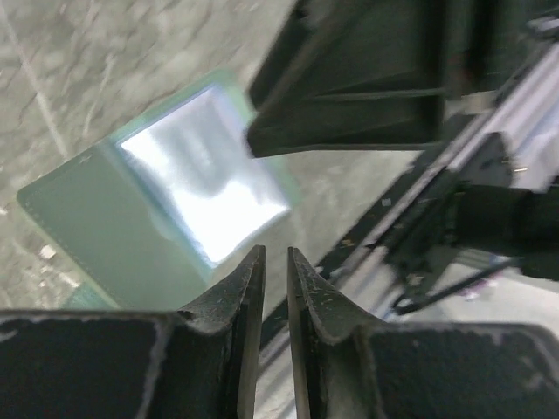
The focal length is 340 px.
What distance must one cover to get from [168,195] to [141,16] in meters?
0.101

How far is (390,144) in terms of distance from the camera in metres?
0.136

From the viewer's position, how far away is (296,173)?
9.84 inches

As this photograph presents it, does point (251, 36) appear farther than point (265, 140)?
Yes

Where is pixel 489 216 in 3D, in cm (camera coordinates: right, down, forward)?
(18.4, 0.4, 29.6)

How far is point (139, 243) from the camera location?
20.4 cm

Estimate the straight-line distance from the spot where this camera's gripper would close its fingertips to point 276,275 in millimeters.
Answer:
108

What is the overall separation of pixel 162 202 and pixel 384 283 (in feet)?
0.692

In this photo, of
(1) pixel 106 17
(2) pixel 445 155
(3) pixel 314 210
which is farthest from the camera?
(2) pixel 445 155

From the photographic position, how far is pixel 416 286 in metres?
0.316

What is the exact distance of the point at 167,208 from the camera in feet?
0.682

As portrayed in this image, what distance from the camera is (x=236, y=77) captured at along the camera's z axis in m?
0.217

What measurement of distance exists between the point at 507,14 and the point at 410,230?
0.230m

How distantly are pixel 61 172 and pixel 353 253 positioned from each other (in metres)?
0.227

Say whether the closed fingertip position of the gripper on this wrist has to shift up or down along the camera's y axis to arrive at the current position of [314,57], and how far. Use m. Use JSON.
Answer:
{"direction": "up", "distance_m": 0.073}

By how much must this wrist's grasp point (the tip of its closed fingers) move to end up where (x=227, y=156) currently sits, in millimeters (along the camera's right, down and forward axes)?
(-34, -54, 73)

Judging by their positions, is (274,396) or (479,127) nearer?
(274,396)

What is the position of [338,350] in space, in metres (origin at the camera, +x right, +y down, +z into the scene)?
(0.007, 0.017, 0.041)

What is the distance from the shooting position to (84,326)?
33mm

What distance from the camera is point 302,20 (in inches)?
6.10

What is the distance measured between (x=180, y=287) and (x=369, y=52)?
0.175 m

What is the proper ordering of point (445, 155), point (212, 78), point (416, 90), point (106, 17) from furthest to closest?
point (445, 155) > point (212, 78) > point (106, 17) > point (416, 90)

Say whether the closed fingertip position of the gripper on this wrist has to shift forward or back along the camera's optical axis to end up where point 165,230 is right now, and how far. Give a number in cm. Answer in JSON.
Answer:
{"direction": "forward", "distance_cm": 6.1}

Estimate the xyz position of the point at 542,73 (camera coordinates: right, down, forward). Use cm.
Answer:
(30.9, -16.1, 39.5)

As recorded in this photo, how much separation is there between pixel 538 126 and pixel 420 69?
387 mm

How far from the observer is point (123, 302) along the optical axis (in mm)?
204

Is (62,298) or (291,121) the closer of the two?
(291,121)
